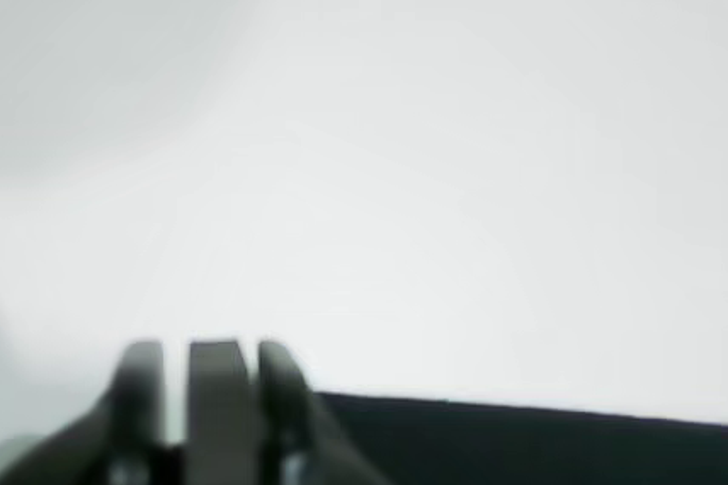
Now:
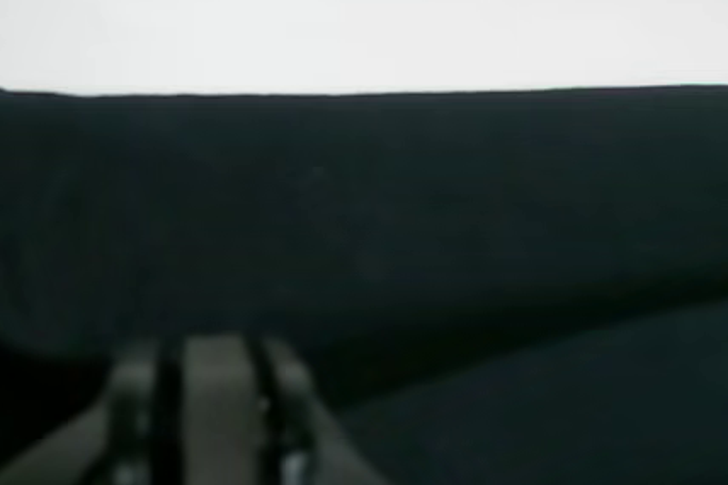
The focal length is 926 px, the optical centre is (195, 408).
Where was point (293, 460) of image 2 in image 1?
on the gripper
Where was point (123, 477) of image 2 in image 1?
on the gripper
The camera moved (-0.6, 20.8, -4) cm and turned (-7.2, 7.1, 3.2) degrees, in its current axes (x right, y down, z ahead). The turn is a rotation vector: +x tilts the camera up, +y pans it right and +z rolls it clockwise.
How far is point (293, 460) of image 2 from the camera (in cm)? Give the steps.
Same point in image 1: it moves with the camera, so can't triangulate
Depth by eye ≈ 9.8 cm
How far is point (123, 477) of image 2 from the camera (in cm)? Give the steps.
Same point in image 1: it moves with the camera, so can't triangulate
Depth by eye ≈ 9.6 cm
